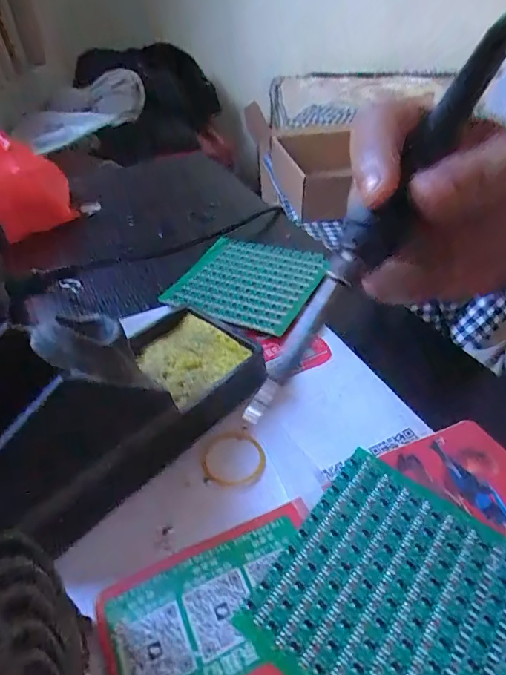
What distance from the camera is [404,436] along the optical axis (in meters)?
0.23

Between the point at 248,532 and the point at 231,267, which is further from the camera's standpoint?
the point at 231,267

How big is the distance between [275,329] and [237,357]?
0.04 metres

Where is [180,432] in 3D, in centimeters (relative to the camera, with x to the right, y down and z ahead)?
(-3.6, 4.8, 21.9)

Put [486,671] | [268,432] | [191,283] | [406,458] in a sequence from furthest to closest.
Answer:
[191,283] → [268,432] → [406,458] → [486,671]

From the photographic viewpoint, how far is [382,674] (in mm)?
148

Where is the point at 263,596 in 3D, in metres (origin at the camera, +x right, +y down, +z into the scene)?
(0.004, 0.098, 0.165)

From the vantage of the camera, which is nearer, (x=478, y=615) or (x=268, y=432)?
(x=478, y=615)

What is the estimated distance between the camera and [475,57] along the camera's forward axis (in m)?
0.18

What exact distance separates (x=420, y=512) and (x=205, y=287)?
0.680 ft

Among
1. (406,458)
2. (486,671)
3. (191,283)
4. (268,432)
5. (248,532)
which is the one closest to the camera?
(486,671)

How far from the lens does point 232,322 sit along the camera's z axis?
0.956 feet

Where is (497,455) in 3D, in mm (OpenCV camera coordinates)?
(121, 58, 215)

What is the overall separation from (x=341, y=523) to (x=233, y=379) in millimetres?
88

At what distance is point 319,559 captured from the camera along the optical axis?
0.17m

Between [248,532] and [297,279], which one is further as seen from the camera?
[297,279]

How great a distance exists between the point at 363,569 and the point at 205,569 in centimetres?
6.3

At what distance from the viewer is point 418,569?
0.567ft

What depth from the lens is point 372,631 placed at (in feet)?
0.52

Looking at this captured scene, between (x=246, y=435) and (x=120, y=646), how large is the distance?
0.10 meters

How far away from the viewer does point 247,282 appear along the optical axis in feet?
1.09

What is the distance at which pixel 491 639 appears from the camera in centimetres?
15.5

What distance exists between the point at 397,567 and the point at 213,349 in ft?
0.47
